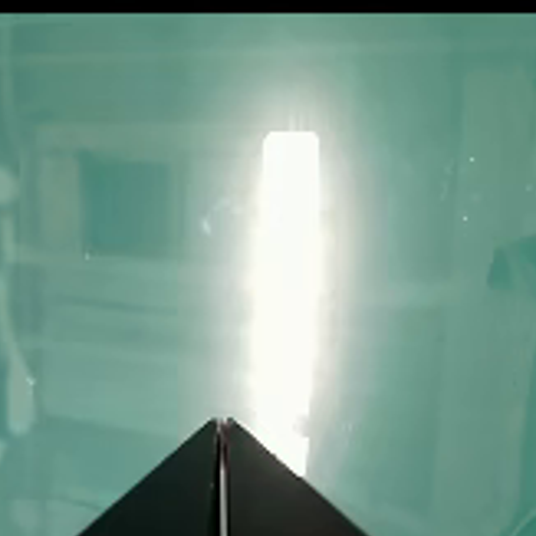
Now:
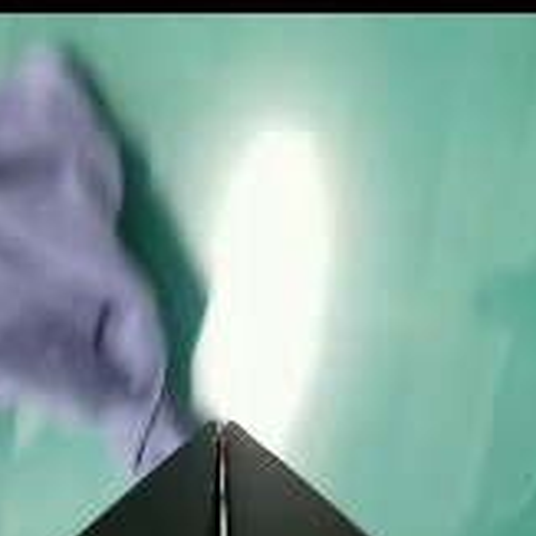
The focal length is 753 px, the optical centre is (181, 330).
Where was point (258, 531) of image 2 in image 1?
on the gripper
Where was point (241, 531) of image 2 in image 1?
on the gripper
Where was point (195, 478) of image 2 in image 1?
on the gripper
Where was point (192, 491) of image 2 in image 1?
on the gripper
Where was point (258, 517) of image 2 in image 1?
on the gripper
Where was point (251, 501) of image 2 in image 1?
on the gripper
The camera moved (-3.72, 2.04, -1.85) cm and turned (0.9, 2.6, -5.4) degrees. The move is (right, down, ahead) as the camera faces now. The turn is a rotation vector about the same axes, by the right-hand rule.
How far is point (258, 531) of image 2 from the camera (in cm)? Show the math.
Same point in image 1: it moves with the camera, so can't triangulate
Depth: about 11.4 cm
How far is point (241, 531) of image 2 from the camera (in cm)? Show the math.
Same point in image 1: it moves with the camera, so can't triangulate
Depth: about 12.5 cm
